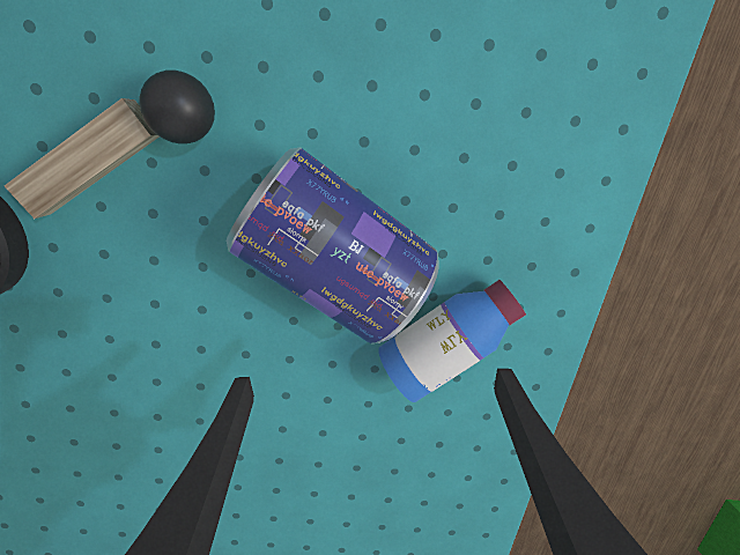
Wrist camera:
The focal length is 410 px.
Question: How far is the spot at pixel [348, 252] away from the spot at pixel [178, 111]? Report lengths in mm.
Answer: 121 millimeters

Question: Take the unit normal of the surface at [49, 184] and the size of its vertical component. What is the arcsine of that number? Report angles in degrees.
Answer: 90 degrees

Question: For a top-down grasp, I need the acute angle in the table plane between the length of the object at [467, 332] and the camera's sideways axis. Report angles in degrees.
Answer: 37 degrees

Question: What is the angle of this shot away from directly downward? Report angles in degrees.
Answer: 20 degrees

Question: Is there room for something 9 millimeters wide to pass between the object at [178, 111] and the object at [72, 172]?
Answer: no

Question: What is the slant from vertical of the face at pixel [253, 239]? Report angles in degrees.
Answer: 70 degrees

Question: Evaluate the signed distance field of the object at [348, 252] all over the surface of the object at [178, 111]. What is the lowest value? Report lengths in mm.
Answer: 46 millimeters

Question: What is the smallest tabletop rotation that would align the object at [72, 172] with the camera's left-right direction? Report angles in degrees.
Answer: 32 degrees

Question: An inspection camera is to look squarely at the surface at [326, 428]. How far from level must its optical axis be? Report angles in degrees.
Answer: 90 degrees

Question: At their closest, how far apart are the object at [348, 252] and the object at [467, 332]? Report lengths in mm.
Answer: 20 millimeters

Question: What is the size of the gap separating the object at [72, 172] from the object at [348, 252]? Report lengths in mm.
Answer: 73 millimeters

